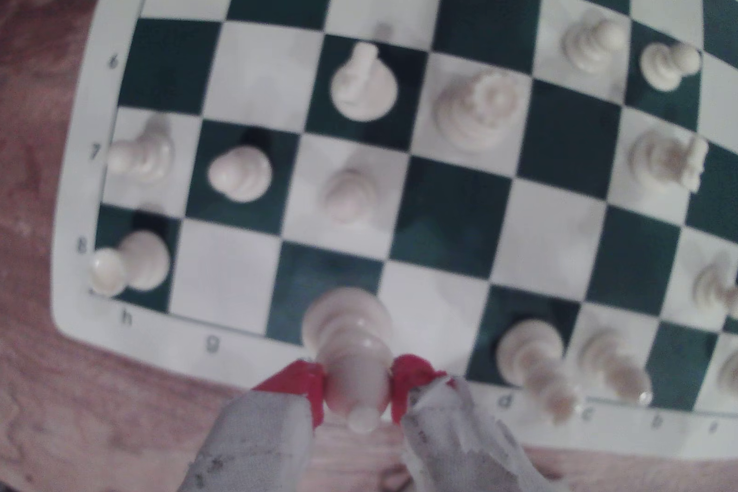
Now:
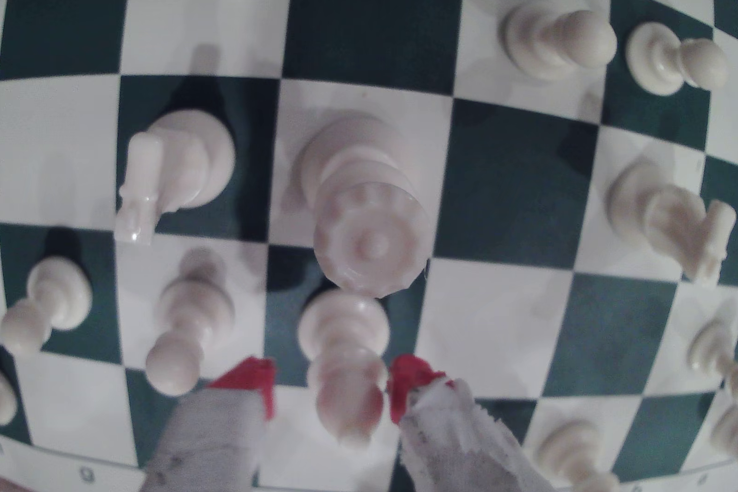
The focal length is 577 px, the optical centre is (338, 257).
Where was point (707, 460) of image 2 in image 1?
[716, 407]
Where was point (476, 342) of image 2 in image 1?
[541, 245]
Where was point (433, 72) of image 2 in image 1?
[520, 61]
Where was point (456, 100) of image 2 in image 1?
[533, 80]
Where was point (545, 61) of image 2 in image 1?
[588, 58]
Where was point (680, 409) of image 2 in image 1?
[690, 341]
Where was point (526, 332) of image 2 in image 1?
[575, 243]
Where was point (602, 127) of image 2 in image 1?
[624, 107]
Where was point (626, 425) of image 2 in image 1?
[648, 344]
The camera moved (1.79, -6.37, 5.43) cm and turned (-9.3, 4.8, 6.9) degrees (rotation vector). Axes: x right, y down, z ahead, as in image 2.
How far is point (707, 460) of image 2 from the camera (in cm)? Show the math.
Same point in image 1: (716, 407)
Lens distortion: too large to triangulate
Depth ≈ 15.9 cm
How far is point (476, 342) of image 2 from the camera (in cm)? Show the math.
Same point in image 1: (541, 245)
Lens distortion: too large to triangulate
Depth ≈ 13.7 cm
